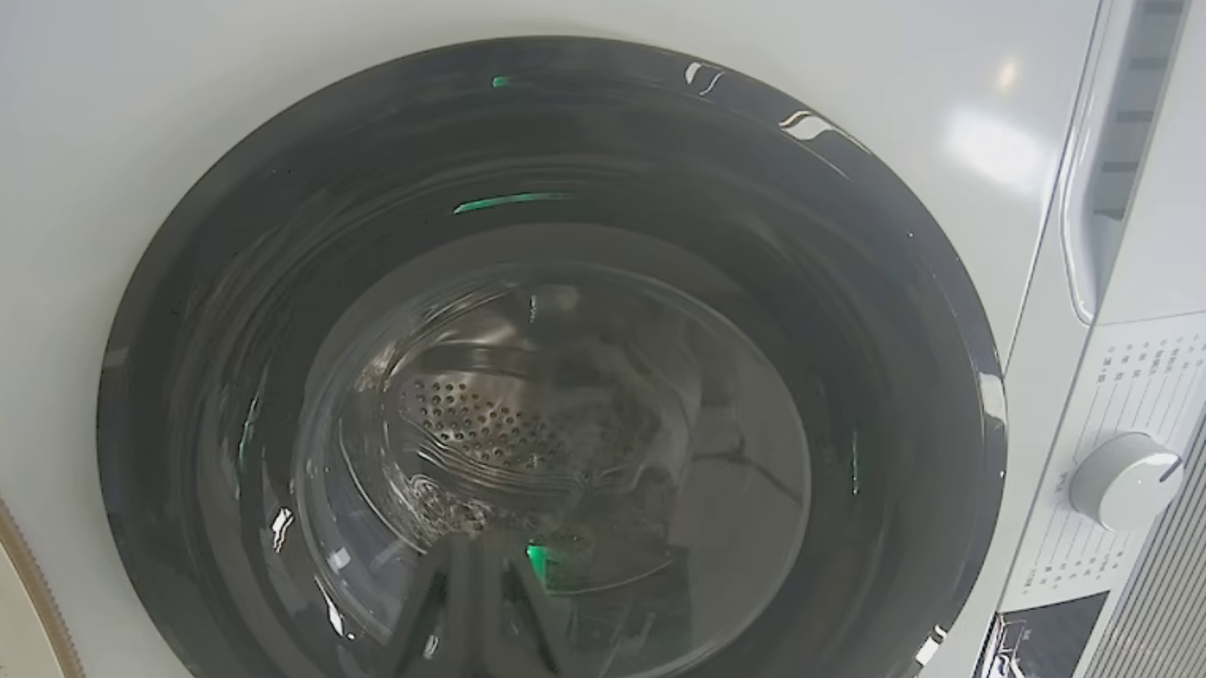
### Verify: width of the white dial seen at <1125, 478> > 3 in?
No.

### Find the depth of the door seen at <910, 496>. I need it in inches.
15.4 in from the camera.

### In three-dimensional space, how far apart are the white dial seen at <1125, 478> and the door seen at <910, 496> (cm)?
It comes to 12.3 cm.

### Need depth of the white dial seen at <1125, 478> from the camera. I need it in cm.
It's roughly 40.1 cm from the lens.

